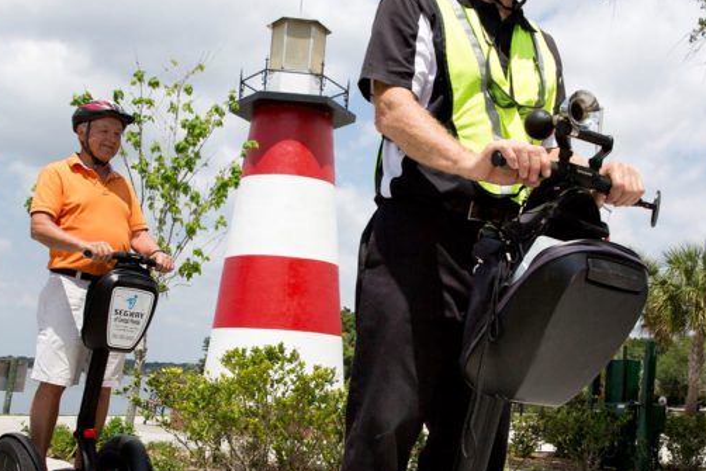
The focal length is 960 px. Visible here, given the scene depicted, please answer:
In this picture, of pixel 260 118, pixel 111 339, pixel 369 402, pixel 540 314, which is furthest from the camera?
pixel 260 118

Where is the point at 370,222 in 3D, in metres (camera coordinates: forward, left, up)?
(2.32, -0.04, 0.03)

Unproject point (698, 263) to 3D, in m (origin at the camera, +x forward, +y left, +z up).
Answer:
(33.51, -12.25, -0.98)

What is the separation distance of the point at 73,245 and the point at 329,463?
10.4ft

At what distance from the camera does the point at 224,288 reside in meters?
14.9

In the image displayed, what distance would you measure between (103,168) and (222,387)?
2.52m

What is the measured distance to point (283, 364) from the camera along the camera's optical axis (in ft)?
24.0

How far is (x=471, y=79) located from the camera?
7.22 feet

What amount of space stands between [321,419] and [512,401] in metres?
5.06

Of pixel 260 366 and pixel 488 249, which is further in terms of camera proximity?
pixel 260 366

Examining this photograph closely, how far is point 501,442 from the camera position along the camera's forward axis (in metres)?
2.23

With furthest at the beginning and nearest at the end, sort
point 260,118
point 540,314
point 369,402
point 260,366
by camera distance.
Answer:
1. point 260,118
2. point 260,366
3. point 369,402
4. point 540,314

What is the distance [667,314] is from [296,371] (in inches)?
1108

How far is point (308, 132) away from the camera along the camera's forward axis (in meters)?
16.0

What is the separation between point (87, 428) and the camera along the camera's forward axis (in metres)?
4.56

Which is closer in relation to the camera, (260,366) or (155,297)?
(155,297)

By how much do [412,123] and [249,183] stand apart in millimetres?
13670

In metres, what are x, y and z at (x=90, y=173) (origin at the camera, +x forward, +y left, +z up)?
(4.92, 1.30, 0.30)

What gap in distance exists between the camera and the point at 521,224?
204cm

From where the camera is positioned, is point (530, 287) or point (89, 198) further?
point (89, 198)

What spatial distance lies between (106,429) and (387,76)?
8079mm

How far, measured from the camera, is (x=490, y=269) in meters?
2.02

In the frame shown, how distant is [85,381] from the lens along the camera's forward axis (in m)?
4.57
